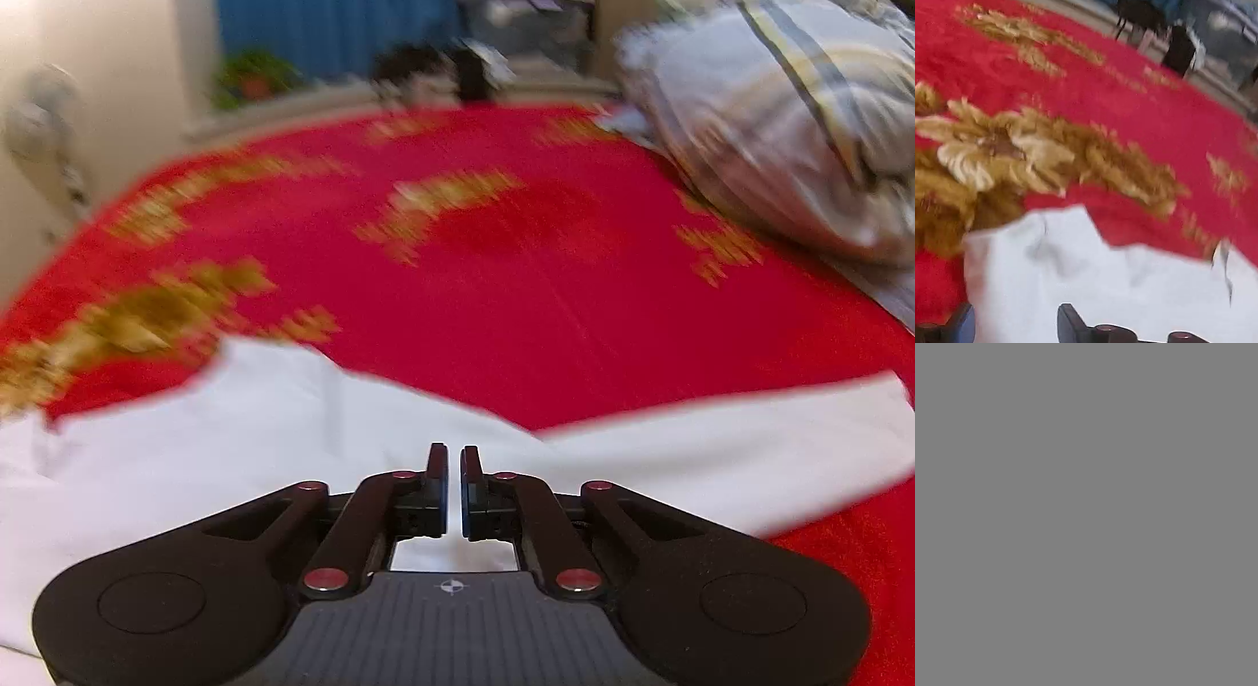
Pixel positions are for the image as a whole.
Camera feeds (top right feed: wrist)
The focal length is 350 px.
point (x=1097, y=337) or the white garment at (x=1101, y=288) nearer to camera Point (x=1097, y=337), by the look of it.
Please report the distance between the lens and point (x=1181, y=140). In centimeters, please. 79 centimeters or so.
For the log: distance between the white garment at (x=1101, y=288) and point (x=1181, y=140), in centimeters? I'd say 58 centimeters.
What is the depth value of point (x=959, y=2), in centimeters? 85 centimeters, roughly.
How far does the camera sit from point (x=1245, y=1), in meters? 1.91 meters or so.
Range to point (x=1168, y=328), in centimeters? Maybe 29 centimeters.
